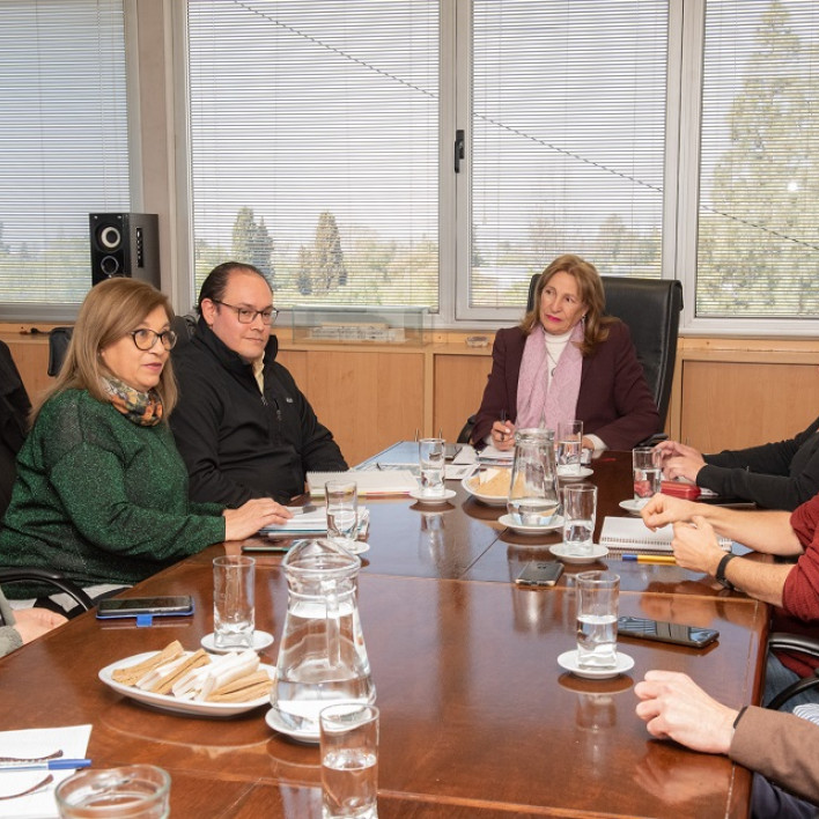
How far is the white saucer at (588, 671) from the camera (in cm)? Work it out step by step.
Opposite edges: (556, 663), (634, 667)
True size across the view ≈ 10.7 cm
Size in pixels = √((634 - 556)² + (667 - 663)²) = 78 px
Focal length ≈ 1160 px
Depth = focal length × true size / size in pixels = 1160 × 10.7 / 78 = 159.1 cm
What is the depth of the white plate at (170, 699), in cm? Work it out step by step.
Opposite edges: (98, 675), (270, 694)
True size across the view ≈ 21.6 cm
Size in pixels = √((270 - 98)² + (694 - 675)²) = 173 px
Depth = focal length × true size / size in pixels = 1160 × 21.6 / 173 = 144.8 cm
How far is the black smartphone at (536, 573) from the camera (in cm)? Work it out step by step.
Opposite edges: (518, 573), (562, 573)
True size across the view ≈ 7.8 cm
Size in pixels = 562 - 518 = 44 px
Depth = focal length × true size / size in pixels = 1160 × 7.8 / 44 = 205.6 cm
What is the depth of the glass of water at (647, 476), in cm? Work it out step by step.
Opposite edges: (645, 446), (648, 499)
True size across the view ≈ 12.8 cm
Size in pixels = √((648 - 645)² + (499 - 446)²) = 53 px
Depth = focal length × true size / size in pixels = 1160 × 12.8 / 53 = 280.2 cm
